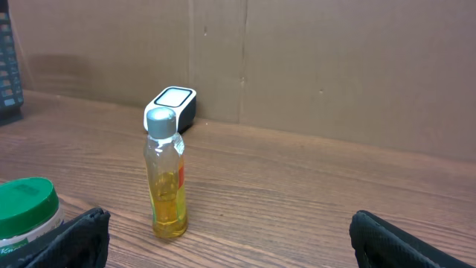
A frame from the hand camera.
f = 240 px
Operator: If this photo were rotated 90 degrees clockwise, would the bottle at (165, 175) be below or above the green-lidded jar?
Robot: below
Operator: Reading across the image the way English is read, which one comes earlier, the green-lidded jar or the bottle at (165, 175)?
Robot: the green-lidded jar
